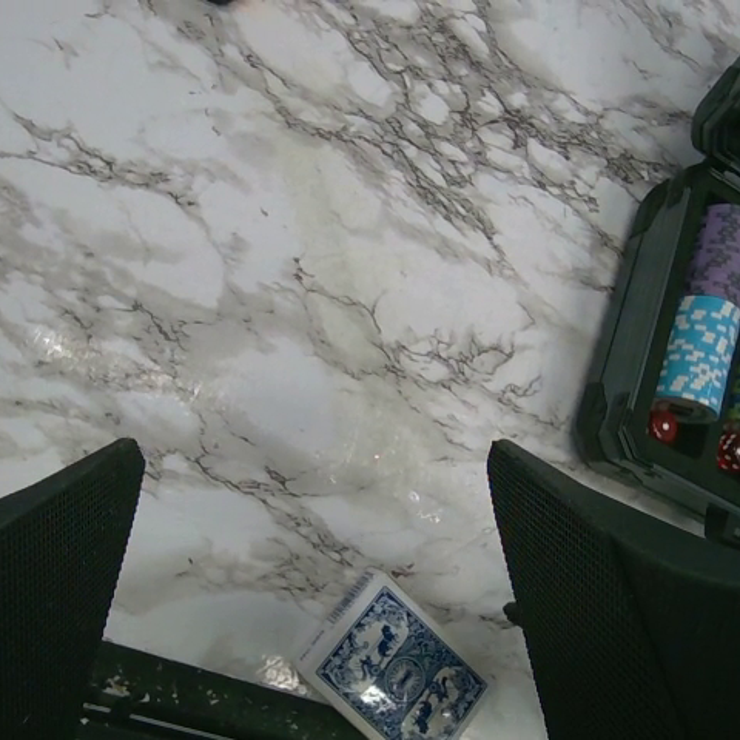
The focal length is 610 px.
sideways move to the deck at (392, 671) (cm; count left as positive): -3.3
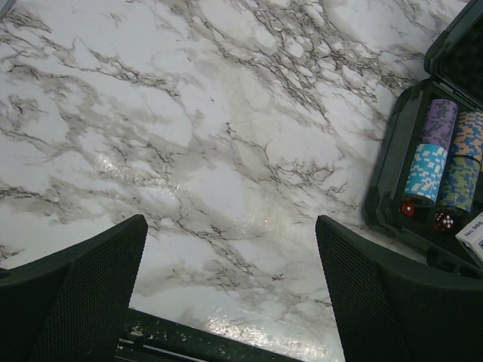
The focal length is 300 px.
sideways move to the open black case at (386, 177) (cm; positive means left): -18.1
